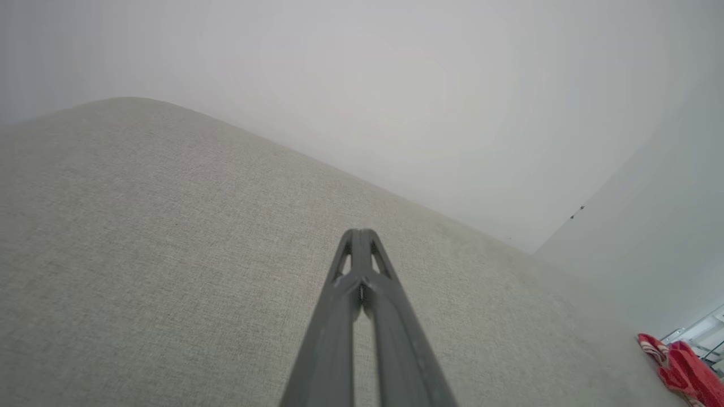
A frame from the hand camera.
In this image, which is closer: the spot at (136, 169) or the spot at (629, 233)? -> The spot at (136, 169)
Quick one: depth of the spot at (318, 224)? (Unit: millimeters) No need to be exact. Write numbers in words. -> Three hundred twenty-three millimetres
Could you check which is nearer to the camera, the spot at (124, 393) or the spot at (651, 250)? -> The spot at (124, 393)
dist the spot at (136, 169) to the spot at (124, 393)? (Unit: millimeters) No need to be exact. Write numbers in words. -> Two hundred eighteen millimetres
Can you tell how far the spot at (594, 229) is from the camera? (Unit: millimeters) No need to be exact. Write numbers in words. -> Seven hundred ninety millimetres
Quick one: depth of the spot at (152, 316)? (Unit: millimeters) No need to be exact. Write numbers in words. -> One hundred eighty-one millimetres
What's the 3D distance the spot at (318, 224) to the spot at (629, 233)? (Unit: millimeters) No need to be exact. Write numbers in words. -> Nine hundred seventy-seven millimetres
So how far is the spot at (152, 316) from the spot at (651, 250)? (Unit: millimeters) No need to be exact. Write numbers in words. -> One thousand two hundred forty-four millimetres
